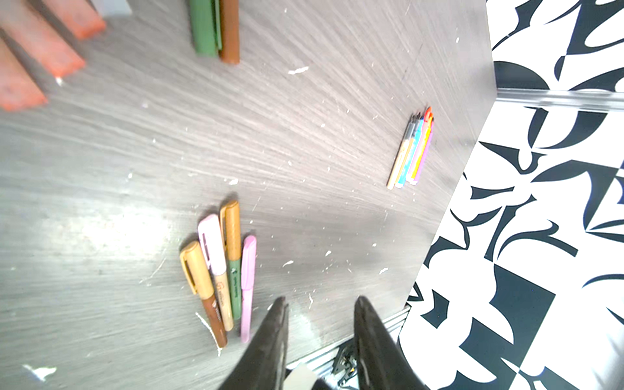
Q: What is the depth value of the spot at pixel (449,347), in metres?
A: approx. 0.671 metres
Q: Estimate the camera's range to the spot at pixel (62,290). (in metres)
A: approx. 0.148 metres
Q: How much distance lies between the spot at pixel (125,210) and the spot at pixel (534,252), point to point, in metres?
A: approx. 0.859 metres
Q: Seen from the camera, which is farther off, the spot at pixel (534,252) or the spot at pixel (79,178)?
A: the spot at pixel (534,252)
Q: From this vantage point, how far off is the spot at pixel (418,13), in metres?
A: approx. 0.301 metres
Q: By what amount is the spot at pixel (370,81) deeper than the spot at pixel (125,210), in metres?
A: approx. 0.124 metres
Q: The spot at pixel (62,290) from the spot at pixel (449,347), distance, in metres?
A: approx. 0.876 metres
